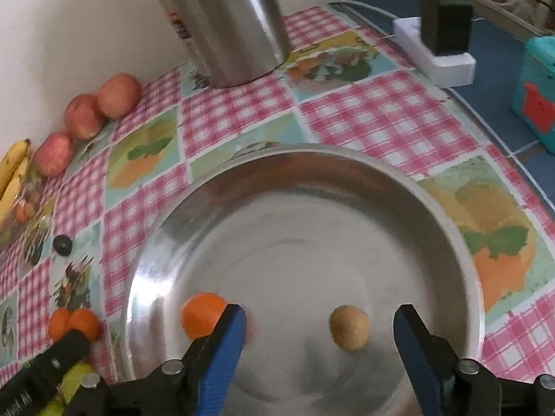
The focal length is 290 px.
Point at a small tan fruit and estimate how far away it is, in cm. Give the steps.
Position in the image: (349, 328)
Edge pixels: (329, 328), (369, 328)
Size in the image = 369 - 329 = 40 px
Real size ≈ 2.3 cm
Depth = focal length * real size / size in the image = 290 * 2.3 / 40 = 16.7 cm
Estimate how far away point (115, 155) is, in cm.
30.6
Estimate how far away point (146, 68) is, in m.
0.36
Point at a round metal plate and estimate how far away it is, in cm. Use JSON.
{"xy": [415, 213], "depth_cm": 17.3}
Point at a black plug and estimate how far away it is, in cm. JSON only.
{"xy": [443, 36], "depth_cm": 20.5}
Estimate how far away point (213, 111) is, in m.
0.29
